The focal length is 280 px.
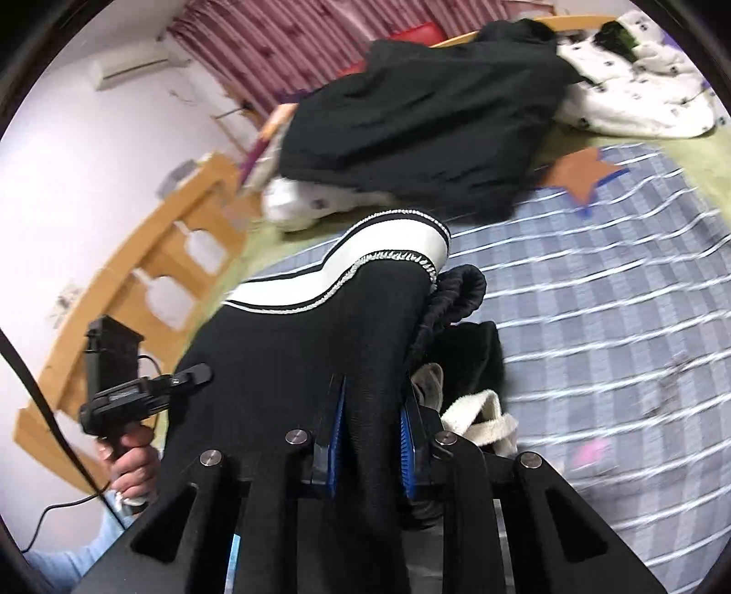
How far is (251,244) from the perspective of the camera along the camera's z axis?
40.23 inches

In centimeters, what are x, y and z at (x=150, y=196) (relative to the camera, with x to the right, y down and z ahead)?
(-128.2, -67.2, 116.5)

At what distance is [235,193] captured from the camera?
1.036 meters

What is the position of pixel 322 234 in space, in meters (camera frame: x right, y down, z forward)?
(-0.113, -0.180, 0.638)

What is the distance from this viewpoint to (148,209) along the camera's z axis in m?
1.153

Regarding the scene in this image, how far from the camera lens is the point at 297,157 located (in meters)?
0.470

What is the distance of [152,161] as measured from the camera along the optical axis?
1.167m

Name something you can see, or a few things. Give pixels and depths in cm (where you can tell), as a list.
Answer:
- black pants [311,347]
- white band [389,246]
- heaped black garment [411,123]: 33.8 cm
- white drawstring [480,416]

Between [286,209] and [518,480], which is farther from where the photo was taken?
[286,209]

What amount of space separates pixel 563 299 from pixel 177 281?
995 millimetres

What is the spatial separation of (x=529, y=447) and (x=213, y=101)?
278.5 centimetres

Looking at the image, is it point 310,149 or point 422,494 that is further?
point 310,149

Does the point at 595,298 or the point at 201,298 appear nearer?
the point at 595,298

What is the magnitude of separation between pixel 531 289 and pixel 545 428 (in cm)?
14.6

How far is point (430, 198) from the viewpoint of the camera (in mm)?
363

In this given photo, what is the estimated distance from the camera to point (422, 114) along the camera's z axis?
32.7cm

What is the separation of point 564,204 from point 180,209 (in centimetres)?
109.8

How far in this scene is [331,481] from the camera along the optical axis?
6.4 cm
